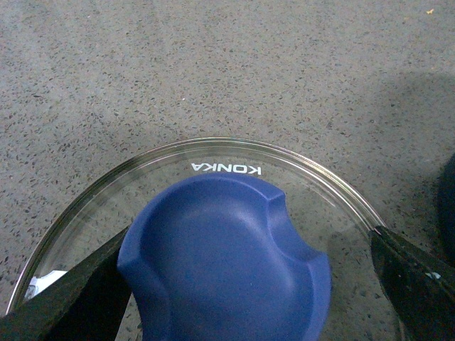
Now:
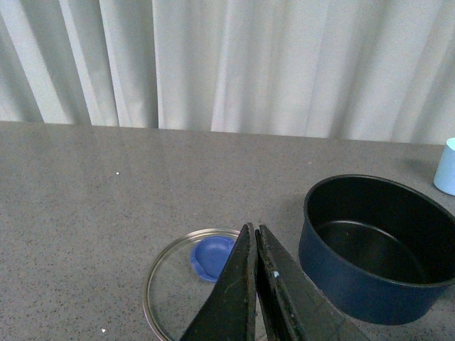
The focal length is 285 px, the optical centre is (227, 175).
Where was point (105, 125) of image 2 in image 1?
out of view
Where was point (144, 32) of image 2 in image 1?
out of view
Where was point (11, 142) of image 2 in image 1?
out of view
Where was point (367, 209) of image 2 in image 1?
out of view
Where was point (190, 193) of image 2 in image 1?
[184, 59]
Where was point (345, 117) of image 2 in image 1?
out of view
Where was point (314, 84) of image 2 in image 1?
out of view
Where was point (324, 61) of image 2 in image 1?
out of view
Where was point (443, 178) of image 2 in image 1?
out of view
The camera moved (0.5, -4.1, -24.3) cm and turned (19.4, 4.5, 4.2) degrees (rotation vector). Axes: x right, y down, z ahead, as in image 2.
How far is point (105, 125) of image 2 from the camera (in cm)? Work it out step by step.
Match in image 1: out of view, so can't triangulate
Estimated depth ≈ 69.4 cm
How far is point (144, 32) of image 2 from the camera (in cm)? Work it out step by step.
Match in image 1: out of view, so can't triangulate
Estimated depth ≈ 58.1 cm
